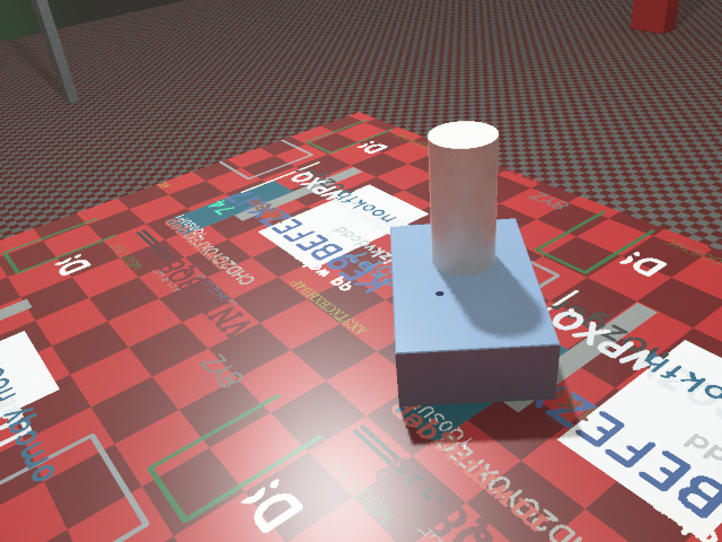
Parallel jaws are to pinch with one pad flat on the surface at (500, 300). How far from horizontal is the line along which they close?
About 90°.
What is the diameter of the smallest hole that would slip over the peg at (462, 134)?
About 33 millimeters.
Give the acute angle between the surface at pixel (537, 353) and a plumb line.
About 0°.
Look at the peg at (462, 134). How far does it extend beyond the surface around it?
About 68 millimeters.
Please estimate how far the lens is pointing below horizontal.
About 33°.
